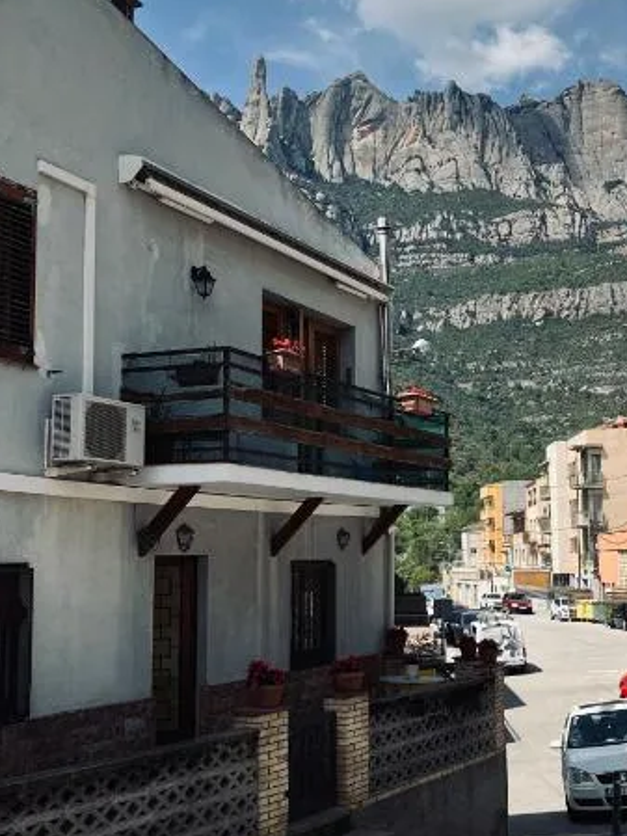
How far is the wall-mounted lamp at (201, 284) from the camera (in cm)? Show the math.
Edges: (202, 264), (202, 299)
Real size ≈ 38.5 cm
Size in the image = 299 - 264 = 35 px
Focal length ≈ 1120 px
Depth = focal length · real size / size in the image = 1120 · 38.5 / 35 = 1232.0 cm
